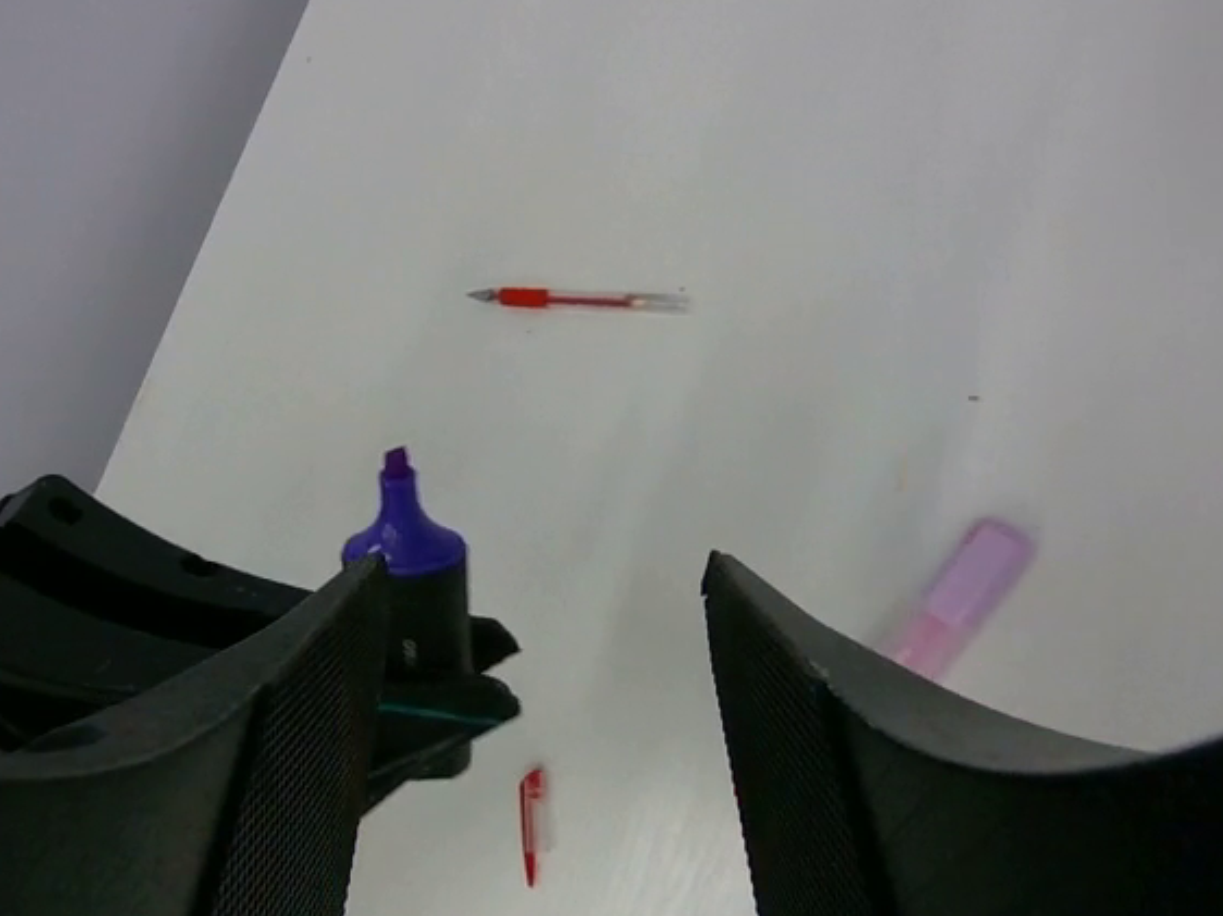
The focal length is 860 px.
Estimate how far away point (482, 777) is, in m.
0.42
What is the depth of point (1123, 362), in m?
0.34
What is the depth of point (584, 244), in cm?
47.5
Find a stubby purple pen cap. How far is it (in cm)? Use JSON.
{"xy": [991, 555], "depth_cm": 32.8}
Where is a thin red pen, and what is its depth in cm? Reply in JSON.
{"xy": [503, 294], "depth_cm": 48.8}
